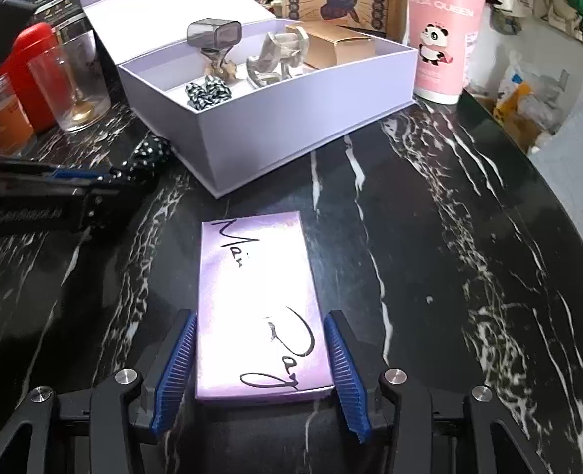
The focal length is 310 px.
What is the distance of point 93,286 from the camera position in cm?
14.6

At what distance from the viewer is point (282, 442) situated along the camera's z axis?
0.323ft

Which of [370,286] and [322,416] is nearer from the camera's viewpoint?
[322,416]

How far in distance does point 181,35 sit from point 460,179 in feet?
1.096

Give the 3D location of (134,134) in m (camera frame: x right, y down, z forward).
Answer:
(-0.151, -0.101, 0.257)

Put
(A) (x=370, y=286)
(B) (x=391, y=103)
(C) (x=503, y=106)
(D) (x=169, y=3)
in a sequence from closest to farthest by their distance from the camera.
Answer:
(A) (x=370, y=286)
(B) (x=391, y=103)
(D) (x=169, y=3)
(C) (x=503, y=106)

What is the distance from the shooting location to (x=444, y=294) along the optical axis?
0.138 metres

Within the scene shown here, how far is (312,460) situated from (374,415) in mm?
49

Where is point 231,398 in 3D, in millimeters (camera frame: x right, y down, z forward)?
(-20, 57, 95)

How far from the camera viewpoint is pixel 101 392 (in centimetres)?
6.2

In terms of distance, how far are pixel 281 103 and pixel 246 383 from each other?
0.154 m

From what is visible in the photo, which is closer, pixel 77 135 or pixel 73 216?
pixel 73 216

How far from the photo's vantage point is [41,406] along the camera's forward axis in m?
0.051

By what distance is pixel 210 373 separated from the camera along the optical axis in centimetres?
10.0

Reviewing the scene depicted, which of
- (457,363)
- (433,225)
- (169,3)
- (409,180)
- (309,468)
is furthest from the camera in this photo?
(169,3)

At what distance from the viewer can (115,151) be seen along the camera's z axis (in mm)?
240

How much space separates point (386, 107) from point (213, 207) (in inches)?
6.91

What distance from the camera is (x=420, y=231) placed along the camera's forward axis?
164 mm

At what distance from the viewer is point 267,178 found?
7.81 inches

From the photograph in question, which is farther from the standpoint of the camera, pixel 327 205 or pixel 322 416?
pixel 327 205

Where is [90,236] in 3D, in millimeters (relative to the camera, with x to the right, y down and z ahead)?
(-133, 0, 171)

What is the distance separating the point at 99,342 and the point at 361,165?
0.194 m

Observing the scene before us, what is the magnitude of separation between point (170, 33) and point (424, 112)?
303 mm
